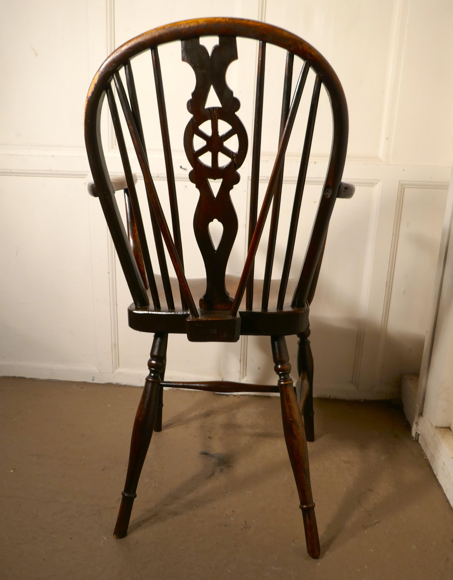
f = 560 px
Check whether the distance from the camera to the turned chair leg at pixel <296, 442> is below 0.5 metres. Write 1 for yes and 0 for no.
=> 0
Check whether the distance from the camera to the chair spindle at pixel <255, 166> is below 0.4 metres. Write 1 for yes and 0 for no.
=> 0
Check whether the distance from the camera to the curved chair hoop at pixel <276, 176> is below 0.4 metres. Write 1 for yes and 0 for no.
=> 0
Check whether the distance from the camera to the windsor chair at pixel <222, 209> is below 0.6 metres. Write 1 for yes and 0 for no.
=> 0
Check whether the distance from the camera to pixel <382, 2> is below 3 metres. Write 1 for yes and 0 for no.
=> 1
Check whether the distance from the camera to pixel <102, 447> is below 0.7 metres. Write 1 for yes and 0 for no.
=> 0
